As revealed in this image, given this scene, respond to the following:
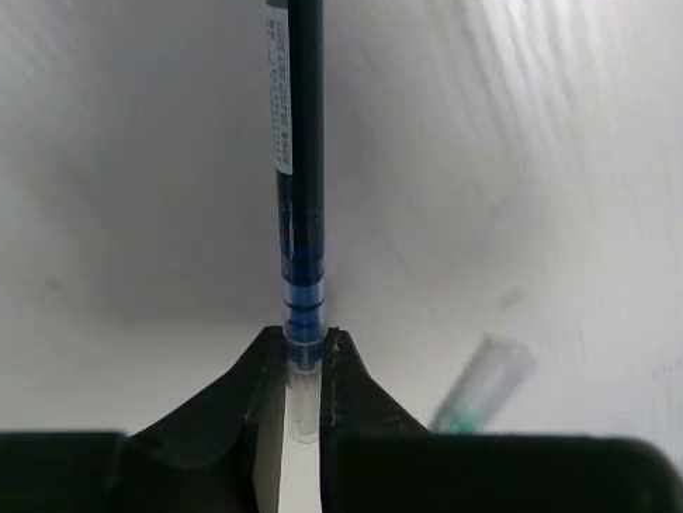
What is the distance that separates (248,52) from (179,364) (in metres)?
0.095

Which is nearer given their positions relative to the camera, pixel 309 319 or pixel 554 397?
pixel 309 319

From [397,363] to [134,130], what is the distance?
97 millimetres

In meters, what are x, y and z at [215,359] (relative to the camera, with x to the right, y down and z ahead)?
(-0.037, 0.031, 0.162)

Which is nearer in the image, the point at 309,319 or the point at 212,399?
the point at 212,399

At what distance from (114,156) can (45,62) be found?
0.023 meters

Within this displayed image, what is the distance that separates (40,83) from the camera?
0.113 metres

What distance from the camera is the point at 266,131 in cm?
12.0

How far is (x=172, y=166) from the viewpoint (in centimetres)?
12.5

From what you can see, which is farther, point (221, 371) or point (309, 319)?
point (221, 371)

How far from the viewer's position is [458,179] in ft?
0.422

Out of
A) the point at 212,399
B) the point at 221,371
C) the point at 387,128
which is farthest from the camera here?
the point at 221,371

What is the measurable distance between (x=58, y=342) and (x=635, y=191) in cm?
15.9

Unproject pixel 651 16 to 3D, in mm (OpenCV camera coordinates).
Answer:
(60, -46, 109)

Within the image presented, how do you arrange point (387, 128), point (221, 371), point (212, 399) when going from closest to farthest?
point (212, 399) → point (387, 128) → point (221, 371)

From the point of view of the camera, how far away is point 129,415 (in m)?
0.178

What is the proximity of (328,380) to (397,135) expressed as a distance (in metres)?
0.055

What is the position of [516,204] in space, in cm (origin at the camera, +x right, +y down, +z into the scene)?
(4.2, -1.2, 13.3)

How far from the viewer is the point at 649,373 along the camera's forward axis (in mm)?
171

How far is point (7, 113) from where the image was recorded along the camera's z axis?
0.380 feet

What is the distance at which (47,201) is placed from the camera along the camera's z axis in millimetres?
129

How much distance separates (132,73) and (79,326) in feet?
0.253

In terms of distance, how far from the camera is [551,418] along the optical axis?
18.4cm
